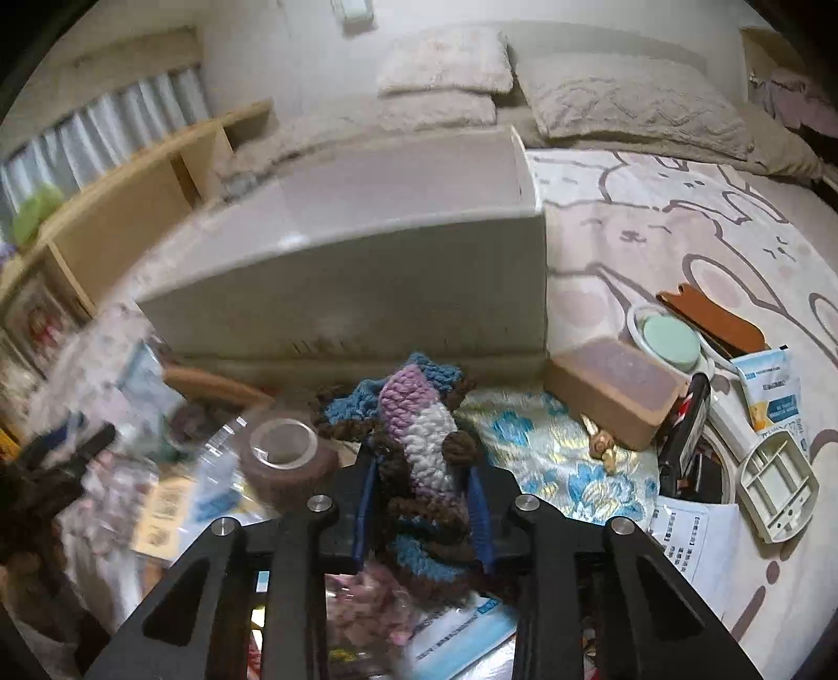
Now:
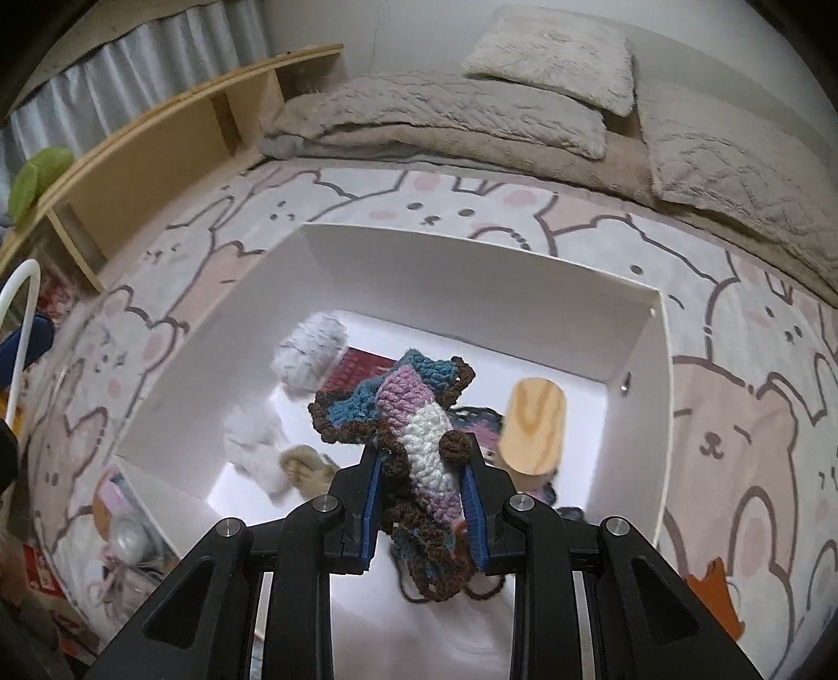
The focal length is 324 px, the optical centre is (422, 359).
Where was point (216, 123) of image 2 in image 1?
[175, 181]
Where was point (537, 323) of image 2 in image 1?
[445, 184]
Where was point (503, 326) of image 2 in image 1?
[425, 198]
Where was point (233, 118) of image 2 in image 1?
[189, 176]
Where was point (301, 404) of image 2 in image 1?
hidden
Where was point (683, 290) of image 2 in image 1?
[574, 175]
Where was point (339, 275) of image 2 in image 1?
[306, 209]
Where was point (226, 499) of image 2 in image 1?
hidden
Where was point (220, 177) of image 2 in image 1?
[186, 223]
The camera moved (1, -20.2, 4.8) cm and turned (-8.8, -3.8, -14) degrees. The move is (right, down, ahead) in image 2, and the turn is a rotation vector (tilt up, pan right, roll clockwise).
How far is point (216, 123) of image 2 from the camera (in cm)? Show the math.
In image 1: (175, 181)
Lens distortion: too large to triangulate
Estimated depth: about 68.2 cm
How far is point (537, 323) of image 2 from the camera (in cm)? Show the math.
In image 1: (445, 184)
Lens distortion: too large to triangulate
Estimated depth: about 24.2 cm
